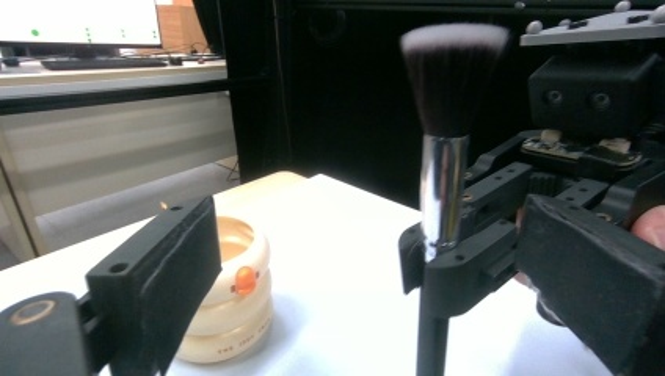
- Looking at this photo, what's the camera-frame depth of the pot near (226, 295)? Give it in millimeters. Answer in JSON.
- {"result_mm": 253}
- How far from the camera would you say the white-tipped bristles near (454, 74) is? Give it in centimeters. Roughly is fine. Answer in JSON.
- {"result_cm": 9}
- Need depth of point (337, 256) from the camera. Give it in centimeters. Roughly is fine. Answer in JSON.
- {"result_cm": 43}
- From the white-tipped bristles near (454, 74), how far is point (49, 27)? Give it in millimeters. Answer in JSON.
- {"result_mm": 1843}
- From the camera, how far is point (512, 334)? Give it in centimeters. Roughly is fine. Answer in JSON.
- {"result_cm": 33}
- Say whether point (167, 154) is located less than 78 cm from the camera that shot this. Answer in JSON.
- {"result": false}
